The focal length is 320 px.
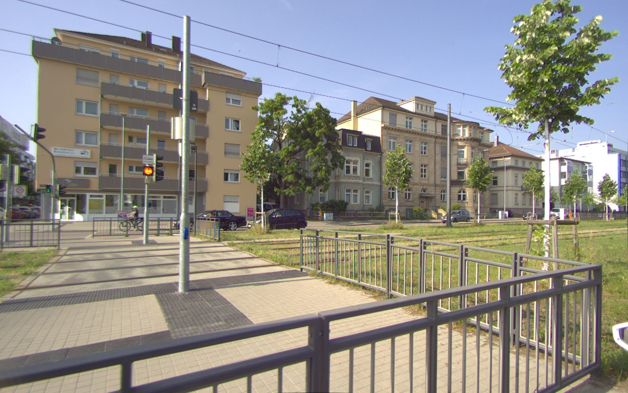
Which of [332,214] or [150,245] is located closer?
[150,245]

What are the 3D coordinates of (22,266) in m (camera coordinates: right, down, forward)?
(-7.13, 1.57, 7.82)

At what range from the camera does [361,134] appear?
47.4 meters

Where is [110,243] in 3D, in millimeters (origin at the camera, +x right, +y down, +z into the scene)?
(-7482, 1570, 11707)

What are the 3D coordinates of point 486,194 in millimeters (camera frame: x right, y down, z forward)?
(33320, -891, 62998)

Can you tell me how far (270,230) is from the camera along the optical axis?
18.9 meters

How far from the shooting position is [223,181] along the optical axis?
35.1 metres

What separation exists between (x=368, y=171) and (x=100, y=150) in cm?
3304

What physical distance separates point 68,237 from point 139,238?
3.38 metres

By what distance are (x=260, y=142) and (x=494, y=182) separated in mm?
66662

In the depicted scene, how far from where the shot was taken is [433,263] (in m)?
8.65

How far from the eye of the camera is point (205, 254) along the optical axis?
385 inches

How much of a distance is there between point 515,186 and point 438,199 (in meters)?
24.9

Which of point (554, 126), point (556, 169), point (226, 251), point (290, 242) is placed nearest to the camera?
point (554, 126)

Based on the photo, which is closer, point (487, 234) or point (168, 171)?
point (487, 234)

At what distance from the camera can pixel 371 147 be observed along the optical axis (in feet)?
157

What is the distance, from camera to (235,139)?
3582cm

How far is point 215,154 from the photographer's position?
114 ft

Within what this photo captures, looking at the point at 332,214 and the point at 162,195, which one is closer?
the point at 162,195

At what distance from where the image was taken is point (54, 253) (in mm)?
9772

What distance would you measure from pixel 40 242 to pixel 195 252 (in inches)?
269

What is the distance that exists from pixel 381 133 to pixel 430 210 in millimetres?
13905

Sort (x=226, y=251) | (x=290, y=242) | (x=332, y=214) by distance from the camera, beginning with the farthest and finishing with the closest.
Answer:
(x=332, y=214) → (x=290, y=242) → (x=226, y=251)
